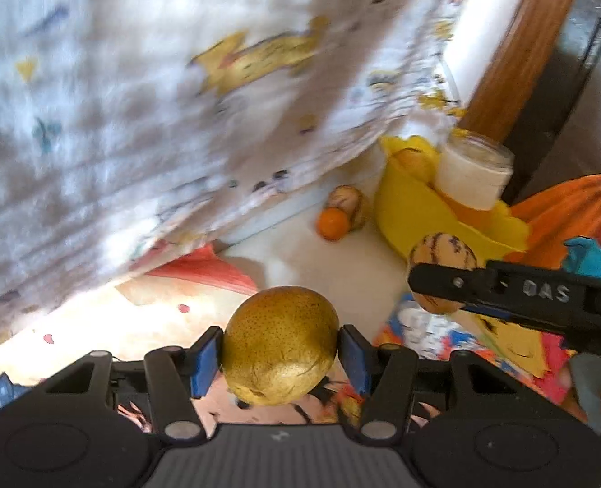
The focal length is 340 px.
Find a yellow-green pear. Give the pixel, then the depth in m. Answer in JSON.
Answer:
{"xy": [278, 345], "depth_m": 0.121}

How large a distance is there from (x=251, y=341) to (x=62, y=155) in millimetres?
92

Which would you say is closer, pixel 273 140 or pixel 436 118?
pixel 273 140

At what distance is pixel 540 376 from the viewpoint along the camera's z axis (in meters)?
0.320

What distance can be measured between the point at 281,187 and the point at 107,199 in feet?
0.506

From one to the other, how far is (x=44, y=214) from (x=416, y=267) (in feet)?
0.592

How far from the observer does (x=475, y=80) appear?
1.318 ft

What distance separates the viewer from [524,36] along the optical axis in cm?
32.3

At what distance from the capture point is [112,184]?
84 mm

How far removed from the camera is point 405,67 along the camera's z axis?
25.8 cm

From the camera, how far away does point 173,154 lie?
0.320 feet

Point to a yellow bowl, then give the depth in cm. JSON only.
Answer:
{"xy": [418, 219], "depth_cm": 31.9}

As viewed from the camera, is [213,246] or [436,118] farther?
[436,118]

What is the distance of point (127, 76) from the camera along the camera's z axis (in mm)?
63

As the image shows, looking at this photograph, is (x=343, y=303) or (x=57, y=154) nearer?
(x=57, y=154)

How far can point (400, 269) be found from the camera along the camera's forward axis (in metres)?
0.354

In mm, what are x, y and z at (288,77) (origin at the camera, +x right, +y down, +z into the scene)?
(-4, -65, 120)

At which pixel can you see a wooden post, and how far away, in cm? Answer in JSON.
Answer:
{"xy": [517, 29], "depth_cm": 32.5}

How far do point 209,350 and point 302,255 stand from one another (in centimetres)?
20.4

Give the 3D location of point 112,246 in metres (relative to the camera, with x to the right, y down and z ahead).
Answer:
(-0.068, 0.000, 0.108)

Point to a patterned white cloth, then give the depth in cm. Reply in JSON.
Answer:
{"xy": [143, 97], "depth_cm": 7.1}
